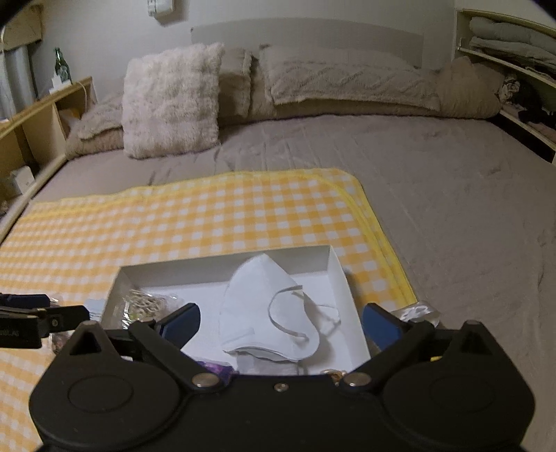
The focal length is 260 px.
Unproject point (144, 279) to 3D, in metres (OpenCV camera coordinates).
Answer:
(-0.210, 0.057, 0.347)

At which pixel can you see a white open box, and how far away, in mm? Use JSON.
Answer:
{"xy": [335, 263], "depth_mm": 325}

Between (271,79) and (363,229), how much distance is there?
666 millimetres

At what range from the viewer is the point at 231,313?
31.0 centimetres

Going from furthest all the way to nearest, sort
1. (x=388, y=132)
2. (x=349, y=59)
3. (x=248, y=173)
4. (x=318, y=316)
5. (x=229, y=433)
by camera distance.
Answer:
(x=349, y=59), (x=388, y=132), (x=248, y=173), (x=318, y=316), (x=229, y=433)

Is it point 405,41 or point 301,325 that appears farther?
point 405,41

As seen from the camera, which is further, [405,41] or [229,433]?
[405,41]

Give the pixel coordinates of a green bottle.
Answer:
(61, 66)

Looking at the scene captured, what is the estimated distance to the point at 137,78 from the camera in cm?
60.6

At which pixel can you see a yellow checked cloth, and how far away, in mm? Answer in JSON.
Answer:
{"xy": [173, 223], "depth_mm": 471}

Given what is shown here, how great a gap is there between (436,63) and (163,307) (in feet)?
5.25

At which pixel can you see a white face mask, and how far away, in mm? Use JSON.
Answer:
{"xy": [270, 313], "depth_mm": 294}

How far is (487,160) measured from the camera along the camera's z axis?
1.984ft

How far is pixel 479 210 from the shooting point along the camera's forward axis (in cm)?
44.9

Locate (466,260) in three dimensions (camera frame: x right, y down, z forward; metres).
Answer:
(0.311, 0.032, 0.360)

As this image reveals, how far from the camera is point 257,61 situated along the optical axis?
33.80 inches

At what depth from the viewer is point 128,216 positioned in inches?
19.58

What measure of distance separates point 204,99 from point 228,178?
11.84 inches

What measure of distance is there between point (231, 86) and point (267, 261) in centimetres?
71.7

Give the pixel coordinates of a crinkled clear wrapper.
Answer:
[418, 313]

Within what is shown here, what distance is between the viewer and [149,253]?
16.39 inches

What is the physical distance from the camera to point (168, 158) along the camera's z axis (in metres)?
0.68
